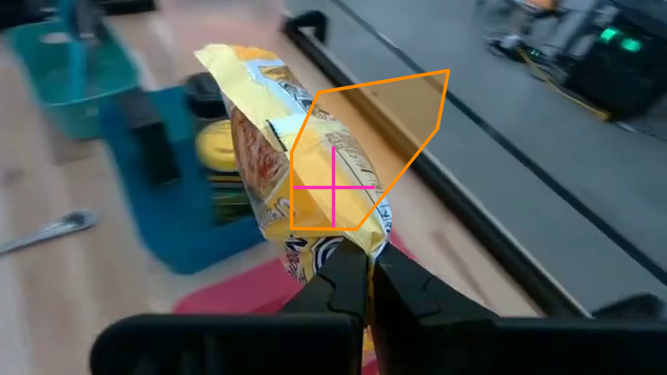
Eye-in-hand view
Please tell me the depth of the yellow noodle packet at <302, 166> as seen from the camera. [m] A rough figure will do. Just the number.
0.1
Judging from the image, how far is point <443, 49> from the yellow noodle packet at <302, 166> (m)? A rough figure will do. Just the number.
2.7
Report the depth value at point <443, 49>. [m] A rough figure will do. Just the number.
2.5
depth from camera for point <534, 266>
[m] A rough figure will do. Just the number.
0.4
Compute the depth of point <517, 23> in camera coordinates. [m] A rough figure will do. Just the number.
2.8
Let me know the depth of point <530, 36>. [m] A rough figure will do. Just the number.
2.8
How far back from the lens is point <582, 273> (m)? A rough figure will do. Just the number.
1.4
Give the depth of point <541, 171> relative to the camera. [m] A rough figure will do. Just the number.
1.8
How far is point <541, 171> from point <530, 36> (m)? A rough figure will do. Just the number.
1.6
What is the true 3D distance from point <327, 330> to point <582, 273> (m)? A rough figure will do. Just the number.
1.8
